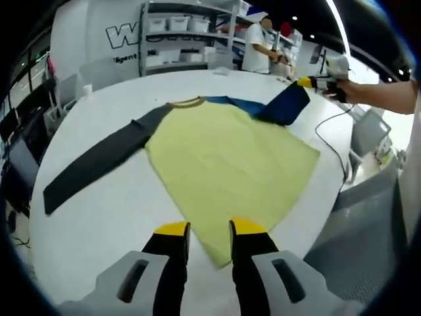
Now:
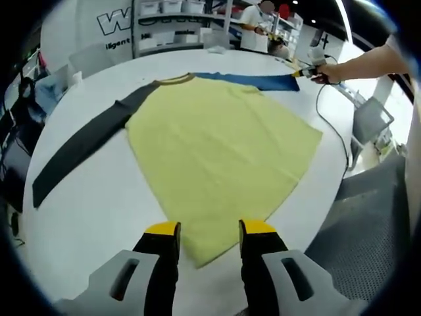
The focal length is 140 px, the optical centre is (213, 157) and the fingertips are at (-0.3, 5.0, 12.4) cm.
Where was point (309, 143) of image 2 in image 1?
[307, 162]
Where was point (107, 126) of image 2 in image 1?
[126, 146]
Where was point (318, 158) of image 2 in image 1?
[315, 175]
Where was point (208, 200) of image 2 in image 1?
[222, 213]
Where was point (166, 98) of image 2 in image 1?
[180, 121]
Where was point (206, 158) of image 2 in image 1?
[219, 178]
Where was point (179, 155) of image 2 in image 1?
[197, 175]
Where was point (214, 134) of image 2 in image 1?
[224, 156]
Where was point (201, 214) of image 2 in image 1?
[217, 225]
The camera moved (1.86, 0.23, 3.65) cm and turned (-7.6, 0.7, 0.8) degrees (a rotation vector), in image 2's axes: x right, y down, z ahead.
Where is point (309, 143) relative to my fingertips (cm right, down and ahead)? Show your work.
In image 1: (307, 162)
Lens distortion: too large to triangulate
Estimated depth: about 24.5 cm
Right of the camera: about 20.4 cm
Down from the camera: about -3.0 cm
Offset = (right, down, depth) - fingertips = (20.4, -3.0, 24.5) - (-0.3, 5.0, 12.4) = (20.7, -8.0, 12.1) cm
If I closed now, would that point be between the fingertips? no
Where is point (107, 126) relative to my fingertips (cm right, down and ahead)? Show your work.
In image 1: (126, 146)
Lens distortion: too large to triangulate
Estimated depth: about 21.3 cm
Right of the camera: about -20.8 cm
Down from the camera: about -6.1 cm
Offset = (right, down, depth) - fingertips = (-20.8, -6.1, 21.3) - (-0.3, 5.0, 12.4) = (-20.5, -11.1, 8.9) cm
If I closed now, would that point be between the fingertips? no
